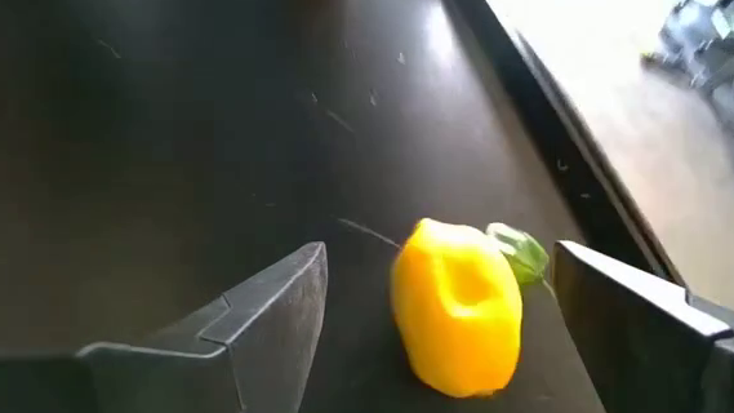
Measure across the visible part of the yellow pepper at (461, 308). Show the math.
Physical span ≈ 5.1 cm
Edge pixels: (392, 308), (521, 308)
Apparent span = 521 − 392 = 129 px
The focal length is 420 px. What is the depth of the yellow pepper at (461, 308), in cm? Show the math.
Depth = focal length × physical span / apparent span = 420 × 5.1 / 129 = 16.6 cm
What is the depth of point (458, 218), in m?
0.231
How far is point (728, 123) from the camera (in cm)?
248.1
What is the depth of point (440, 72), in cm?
29.6
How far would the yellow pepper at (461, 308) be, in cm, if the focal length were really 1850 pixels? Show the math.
Depth = focal length × physical span / apparent span = 1850 × 5.1 / 129 = 73.1 cm
